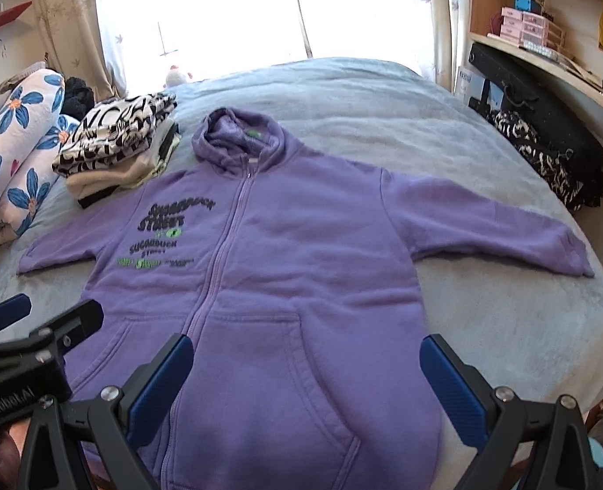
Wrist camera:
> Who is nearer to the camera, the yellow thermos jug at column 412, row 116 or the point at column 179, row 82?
Can't see any yellow thermos jug.
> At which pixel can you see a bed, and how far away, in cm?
column 502, row 305, 25.9 cm
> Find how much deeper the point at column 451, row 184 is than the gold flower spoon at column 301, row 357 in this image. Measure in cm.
Not in frame.
